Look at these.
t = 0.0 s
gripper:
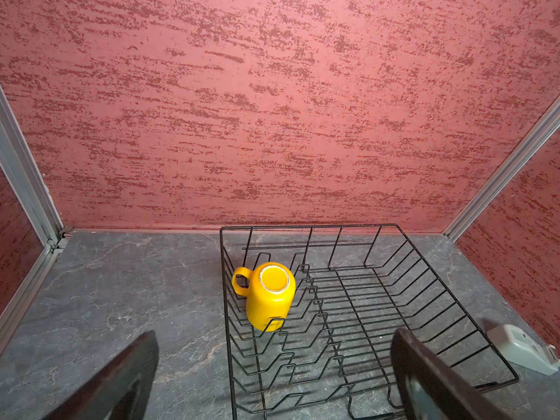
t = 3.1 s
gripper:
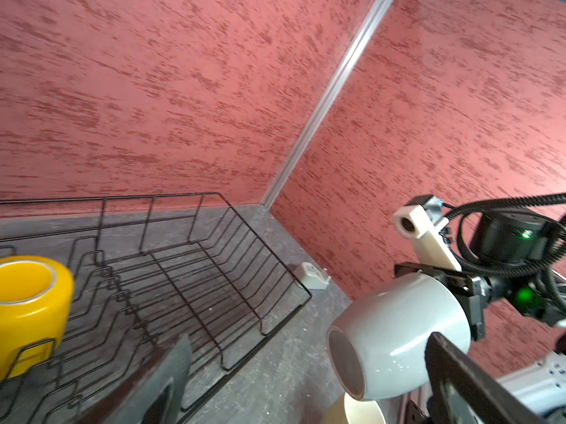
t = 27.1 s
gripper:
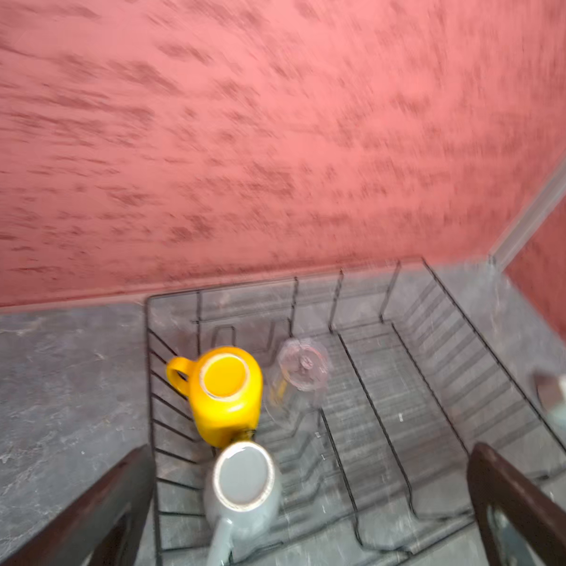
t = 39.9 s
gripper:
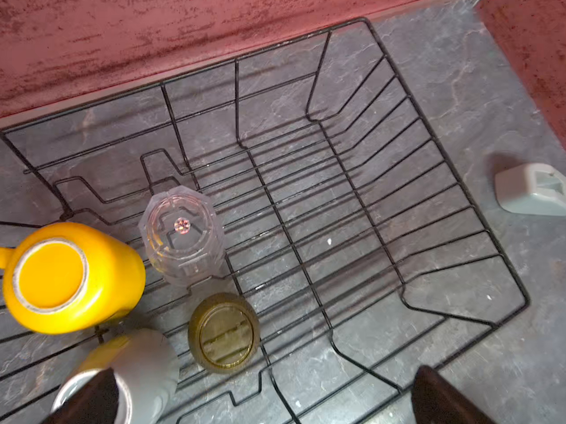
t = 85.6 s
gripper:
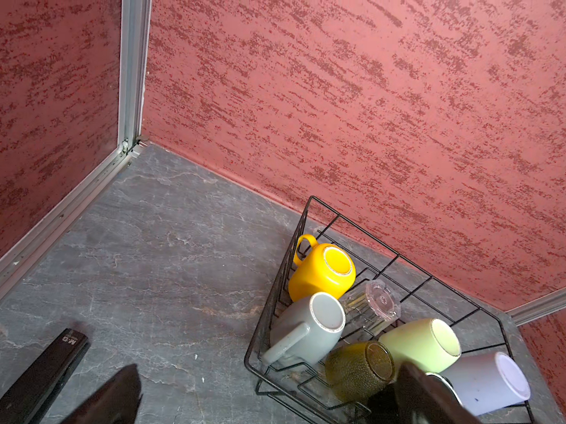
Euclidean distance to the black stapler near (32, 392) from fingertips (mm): 281
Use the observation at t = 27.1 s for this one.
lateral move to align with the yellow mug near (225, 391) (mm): left: 88
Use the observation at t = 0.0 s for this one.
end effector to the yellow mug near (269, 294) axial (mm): 220
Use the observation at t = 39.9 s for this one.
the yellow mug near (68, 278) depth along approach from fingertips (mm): 114
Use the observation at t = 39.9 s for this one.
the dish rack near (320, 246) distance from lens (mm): 388
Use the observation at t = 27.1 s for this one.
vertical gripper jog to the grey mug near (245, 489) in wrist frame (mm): down: 191
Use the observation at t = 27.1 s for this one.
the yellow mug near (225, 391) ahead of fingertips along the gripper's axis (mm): 183
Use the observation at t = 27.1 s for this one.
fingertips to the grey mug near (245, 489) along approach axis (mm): 109
